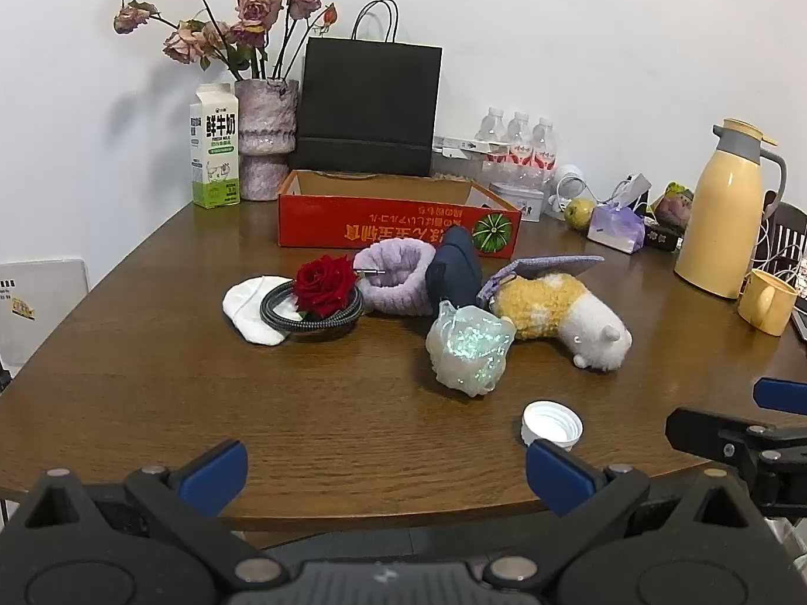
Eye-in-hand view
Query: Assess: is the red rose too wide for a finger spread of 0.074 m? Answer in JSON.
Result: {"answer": false}
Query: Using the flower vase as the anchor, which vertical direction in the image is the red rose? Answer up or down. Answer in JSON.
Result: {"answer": "down"}
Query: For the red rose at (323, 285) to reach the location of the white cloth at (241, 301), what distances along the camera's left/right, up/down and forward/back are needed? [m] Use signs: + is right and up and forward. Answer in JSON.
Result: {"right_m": -0.076, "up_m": -0.011, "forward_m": 0.012}
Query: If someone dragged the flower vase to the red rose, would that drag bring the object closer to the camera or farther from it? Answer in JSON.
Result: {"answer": "closer"}
